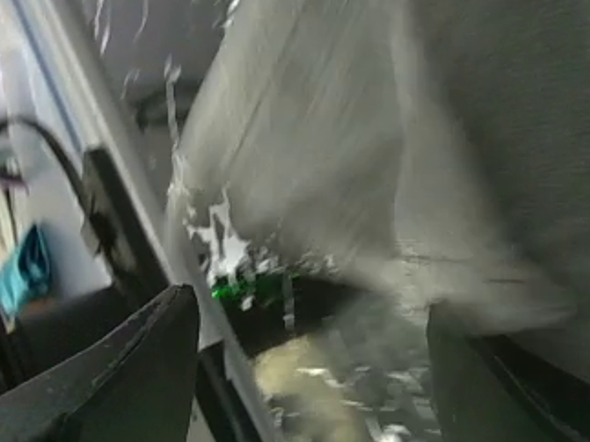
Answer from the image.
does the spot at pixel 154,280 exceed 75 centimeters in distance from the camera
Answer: No.
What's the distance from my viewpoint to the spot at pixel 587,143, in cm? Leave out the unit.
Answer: 11.3
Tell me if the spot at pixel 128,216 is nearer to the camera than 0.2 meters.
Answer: No.
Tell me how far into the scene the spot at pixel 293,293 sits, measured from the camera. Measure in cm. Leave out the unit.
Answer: 22.8
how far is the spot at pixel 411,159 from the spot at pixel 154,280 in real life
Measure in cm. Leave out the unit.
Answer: 22.3
